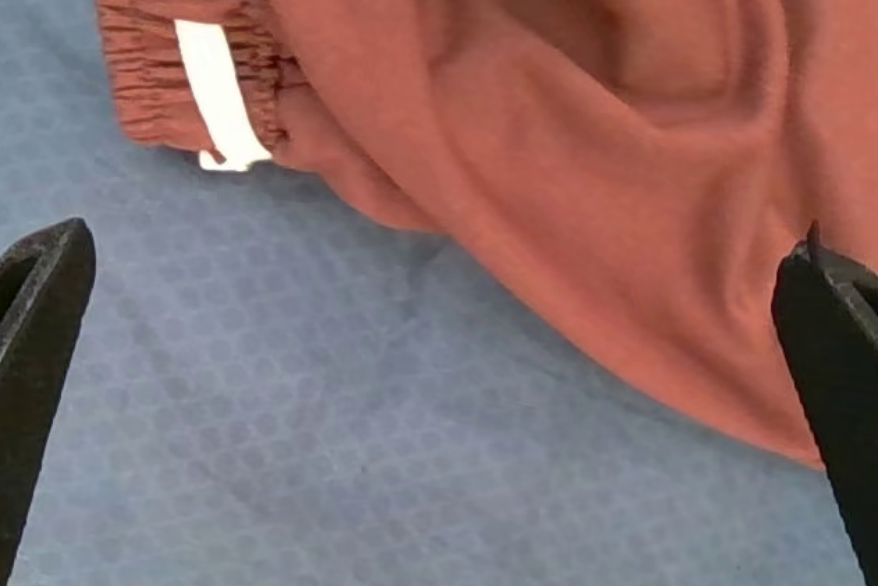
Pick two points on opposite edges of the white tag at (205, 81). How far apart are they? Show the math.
True span ≈ 4.0 cm
Edge pixels: (183, 19), (239, 172)
Apparent span = √((239 − 183)² + (172 − 19)²) = 163 px
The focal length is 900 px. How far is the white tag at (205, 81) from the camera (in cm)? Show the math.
Depth = focal length × true span / apparent span = 900 × 4.0 / 163 = 22.1 cm
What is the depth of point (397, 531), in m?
0.25
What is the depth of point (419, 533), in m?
0.25
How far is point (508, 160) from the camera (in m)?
0.21
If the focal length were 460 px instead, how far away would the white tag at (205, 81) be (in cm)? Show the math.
Depth = focal length × true span / apparent span = 460 × 4.0 / 163 = 11.3 cm
